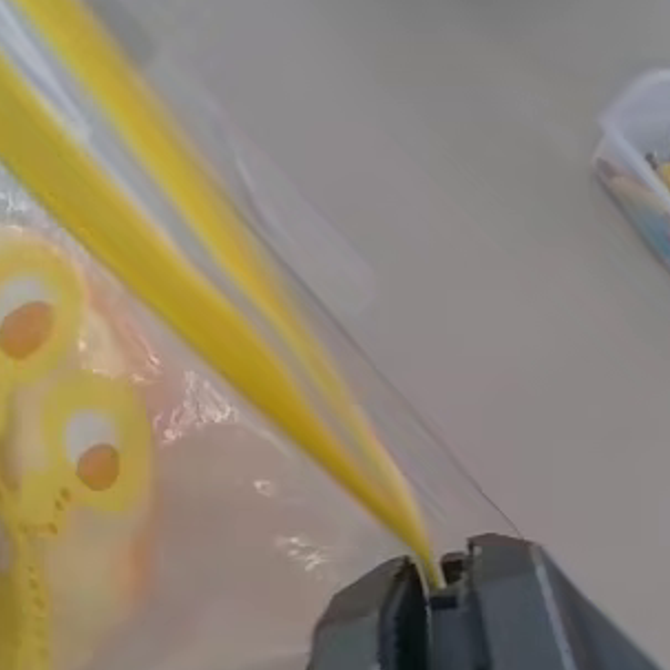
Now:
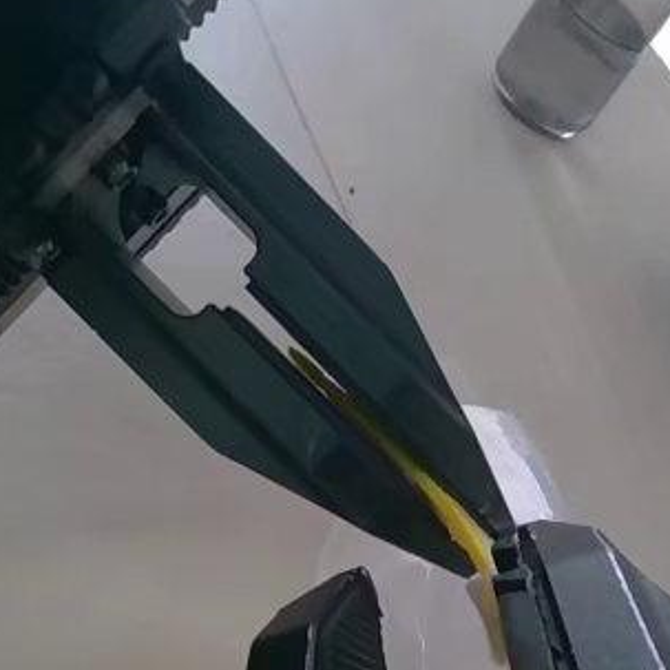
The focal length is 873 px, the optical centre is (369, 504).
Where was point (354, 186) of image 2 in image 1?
out of view
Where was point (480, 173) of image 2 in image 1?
out of view
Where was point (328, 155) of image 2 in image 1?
out of view
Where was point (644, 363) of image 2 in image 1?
out of view
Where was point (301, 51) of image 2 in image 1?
out of view
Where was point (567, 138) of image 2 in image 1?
out of view
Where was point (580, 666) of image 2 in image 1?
on the gripper
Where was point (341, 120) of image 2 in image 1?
out of view
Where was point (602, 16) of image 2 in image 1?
out of view
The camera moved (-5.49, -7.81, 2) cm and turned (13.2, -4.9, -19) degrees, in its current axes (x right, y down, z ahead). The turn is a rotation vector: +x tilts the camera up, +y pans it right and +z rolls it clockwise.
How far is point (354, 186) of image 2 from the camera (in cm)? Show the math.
Same point in image 1: out of view, so can't triangulate
Depth ≈ 40.1 cm
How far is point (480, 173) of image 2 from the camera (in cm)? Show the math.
Same point in image 1: out of view, so can't triangulate
Depth ≈ 47.8 cm
